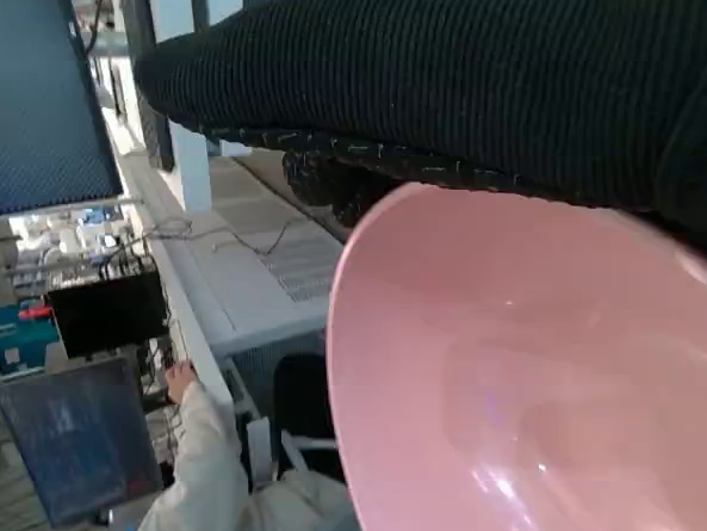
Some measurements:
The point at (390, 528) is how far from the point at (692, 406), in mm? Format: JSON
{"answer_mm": 113}
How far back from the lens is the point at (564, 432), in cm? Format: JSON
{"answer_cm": 17.5}
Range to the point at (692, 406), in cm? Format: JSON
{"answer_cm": 13.5}
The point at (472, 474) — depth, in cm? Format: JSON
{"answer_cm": 18.9}
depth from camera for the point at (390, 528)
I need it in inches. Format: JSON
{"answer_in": 7.2}
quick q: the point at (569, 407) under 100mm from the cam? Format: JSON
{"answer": false}
